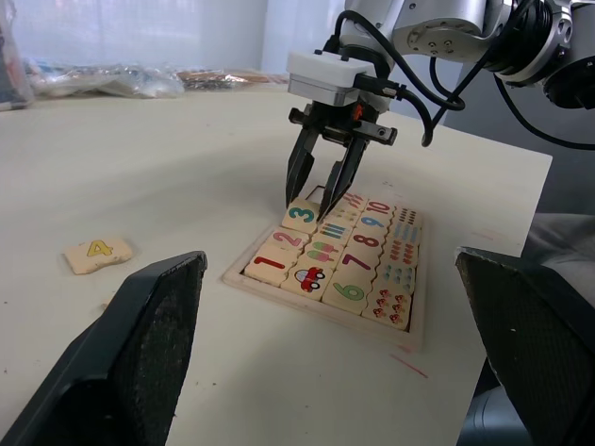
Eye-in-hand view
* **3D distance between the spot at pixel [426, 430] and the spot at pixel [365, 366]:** 4.2 cm
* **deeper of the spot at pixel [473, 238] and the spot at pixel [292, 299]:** the spot at pixel [473, 238]
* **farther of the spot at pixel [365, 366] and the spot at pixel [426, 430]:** the spot at pixel [365, 366]
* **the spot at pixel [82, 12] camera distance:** 80.3 cm
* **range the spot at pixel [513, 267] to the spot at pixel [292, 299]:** 17.0 cm
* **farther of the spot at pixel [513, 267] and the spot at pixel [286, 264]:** the spot at pixel [286, 264]
